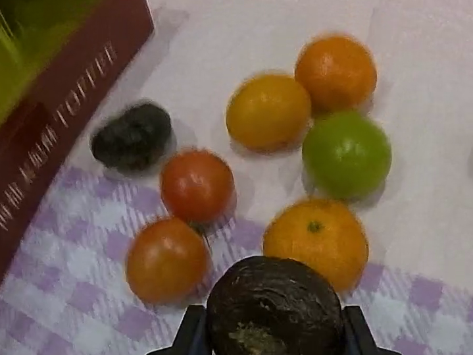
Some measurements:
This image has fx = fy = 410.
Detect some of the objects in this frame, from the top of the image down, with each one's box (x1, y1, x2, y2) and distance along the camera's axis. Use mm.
- dark wrinkled avocado: [91, 102, 172, 172], 167 mm
- green lime: [302, 110, 392, 199], 150 mm
- red tomato: [160, 150, 235, 224], 153 mm
- red tomato: [126, 217, 209, 304], 138 mm

